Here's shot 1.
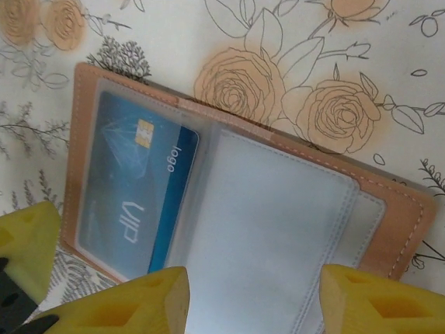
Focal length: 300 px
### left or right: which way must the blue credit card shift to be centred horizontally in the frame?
right

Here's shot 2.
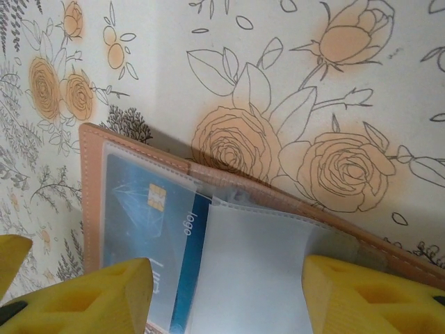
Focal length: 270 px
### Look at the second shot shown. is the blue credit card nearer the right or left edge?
left

